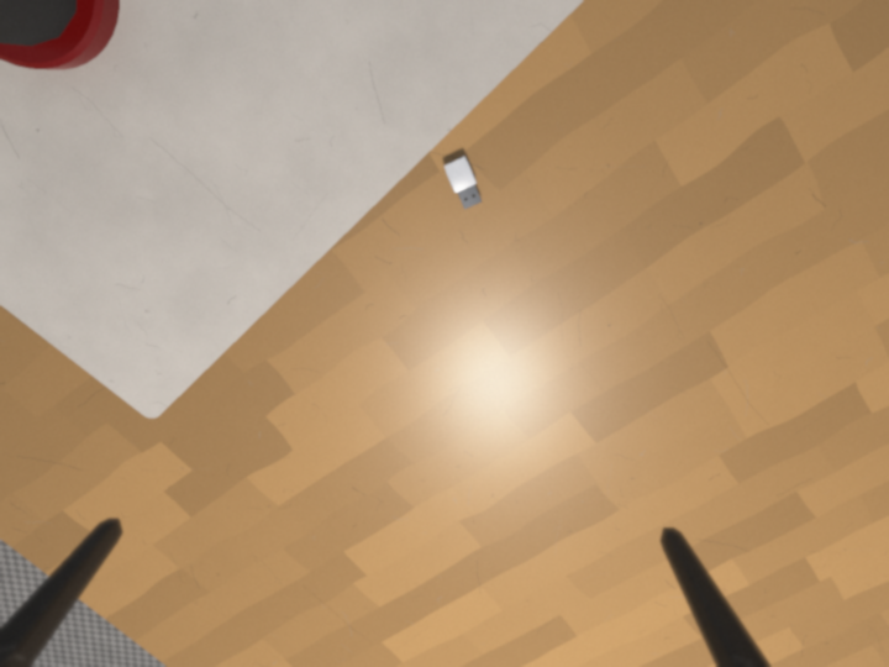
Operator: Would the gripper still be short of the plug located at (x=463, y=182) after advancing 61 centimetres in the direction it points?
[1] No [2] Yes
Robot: [1] No
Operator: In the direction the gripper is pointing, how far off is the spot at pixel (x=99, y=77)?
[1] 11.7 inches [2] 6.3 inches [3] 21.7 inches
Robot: [1] 11.7 inches
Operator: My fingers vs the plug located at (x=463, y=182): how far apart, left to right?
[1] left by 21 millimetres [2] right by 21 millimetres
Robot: [2] right by 21 millimetres
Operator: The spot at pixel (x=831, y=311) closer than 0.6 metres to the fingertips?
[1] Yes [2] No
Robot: [1] Yes
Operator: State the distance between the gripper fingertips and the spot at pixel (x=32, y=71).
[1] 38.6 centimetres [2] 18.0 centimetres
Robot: [1] 38.6 centimetres
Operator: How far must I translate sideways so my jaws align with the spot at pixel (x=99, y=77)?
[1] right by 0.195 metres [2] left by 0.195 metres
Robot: [2] left by 0.195 metres
